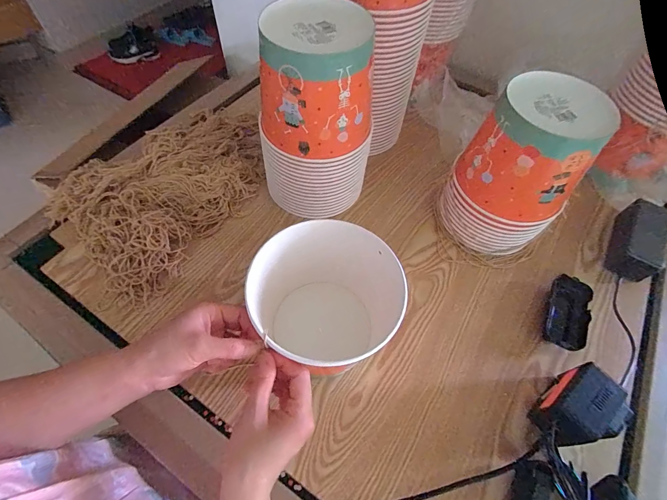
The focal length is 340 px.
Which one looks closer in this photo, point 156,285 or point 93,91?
point 156,285

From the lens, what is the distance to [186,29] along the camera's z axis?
2.37m

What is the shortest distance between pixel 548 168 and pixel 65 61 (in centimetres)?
265.3

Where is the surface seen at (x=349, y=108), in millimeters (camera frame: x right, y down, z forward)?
(20, -170, 412)

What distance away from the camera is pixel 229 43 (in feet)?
4.01

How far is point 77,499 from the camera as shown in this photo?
0.974ft

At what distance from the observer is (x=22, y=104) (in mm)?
1790

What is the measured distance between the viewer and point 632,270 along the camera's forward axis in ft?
1.71

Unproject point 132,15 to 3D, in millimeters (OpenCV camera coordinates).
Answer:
(-1214, -1415, 2068)

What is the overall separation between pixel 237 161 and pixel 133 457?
0.44 metres

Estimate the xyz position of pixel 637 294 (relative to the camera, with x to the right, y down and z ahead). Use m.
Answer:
(0.454, 0.066, 0.511)

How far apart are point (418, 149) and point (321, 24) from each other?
1.063 feet

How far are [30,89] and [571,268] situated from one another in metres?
2.49

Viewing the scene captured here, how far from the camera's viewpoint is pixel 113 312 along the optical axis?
1.522 ft

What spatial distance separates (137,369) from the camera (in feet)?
0.98

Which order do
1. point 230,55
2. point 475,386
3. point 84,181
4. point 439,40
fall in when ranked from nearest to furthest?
1. point 475,386
2. point 84,181
3. point 439,40
4. point 230,55

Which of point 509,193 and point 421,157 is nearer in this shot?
point 509,193

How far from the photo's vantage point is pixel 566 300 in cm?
49.1

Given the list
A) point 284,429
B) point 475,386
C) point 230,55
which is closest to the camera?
point 284,429

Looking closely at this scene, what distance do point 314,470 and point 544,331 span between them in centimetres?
35.5

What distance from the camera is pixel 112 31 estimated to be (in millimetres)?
2097

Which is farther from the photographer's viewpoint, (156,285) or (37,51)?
(37,51)

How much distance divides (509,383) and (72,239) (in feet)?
2.13
